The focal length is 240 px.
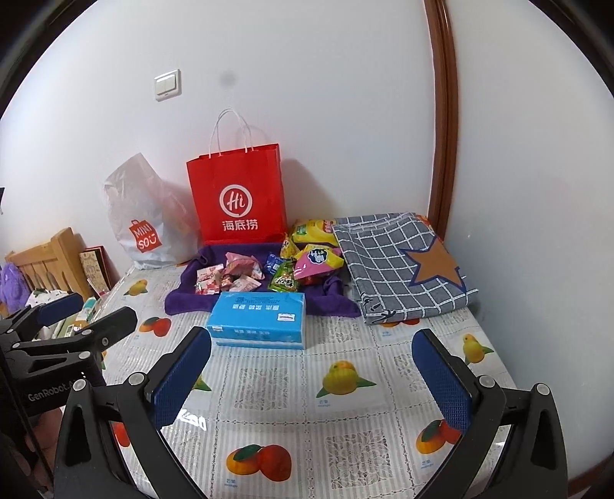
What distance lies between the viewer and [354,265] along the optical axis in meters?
0.47

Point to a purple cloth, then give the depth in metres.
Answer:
(180, 298), 0.432 metres

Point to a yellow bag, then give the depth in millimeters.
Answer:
(313, 230), 626 millimeters

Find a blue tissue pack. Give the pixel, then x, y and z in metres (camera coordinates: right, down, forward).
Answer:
(259,321), at (-0.080, 0.092, 0.348)

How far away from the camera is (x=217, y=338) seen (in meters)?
0.36

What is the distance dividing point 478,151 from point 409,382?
1.829ft

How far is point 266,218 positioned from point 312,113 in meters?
0.31

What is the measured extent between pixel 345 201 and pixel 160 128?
24.14 inches

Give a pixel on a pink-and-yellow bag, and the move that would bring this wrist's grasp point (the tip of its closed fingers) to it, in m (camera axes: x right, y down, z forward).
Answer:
(317,259), offset (0.009, -0.039, 0.324)

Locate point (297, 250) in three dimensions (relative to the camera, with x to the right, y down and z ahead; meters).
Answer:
(-0.033, -0.025, 0.553)

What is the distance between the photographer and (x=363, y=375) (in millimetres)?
321

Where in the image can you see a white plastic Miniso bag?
(142,223)

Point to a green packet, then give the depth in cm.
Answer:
(284,282), 47.7 cm

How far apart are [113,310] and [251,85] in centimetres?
68.4

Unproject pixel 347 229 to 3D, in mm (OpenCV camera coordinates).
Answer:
(93, -83, 612)

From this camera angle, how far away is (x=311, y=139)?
0.58m

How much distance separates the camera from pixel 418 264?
1.672 feet

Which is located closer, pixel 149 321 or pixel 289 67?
pixel 149 321

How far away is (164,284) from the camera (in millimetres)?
518

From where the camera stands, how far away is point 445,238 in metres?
0.68

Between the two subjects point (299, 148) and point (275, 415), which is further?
point (299, 148)

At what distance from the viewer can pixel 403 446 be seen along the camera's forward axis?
8.53 inches
